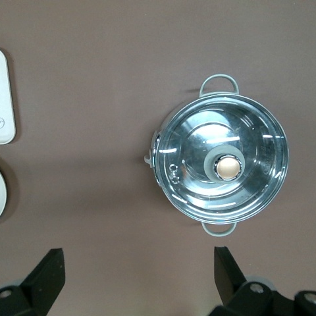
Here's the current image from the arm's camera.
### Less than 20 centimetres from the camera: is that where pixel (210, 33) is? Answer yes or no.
No.

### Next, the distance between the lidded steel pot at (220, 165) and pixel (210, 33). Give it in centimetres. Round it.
Around 31 centimetres.

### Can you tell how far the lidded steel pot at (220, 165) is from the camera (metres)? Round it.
Around 0.42 metres.

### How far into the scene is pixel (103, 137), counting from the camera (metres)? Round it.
Around 0.60 metres.

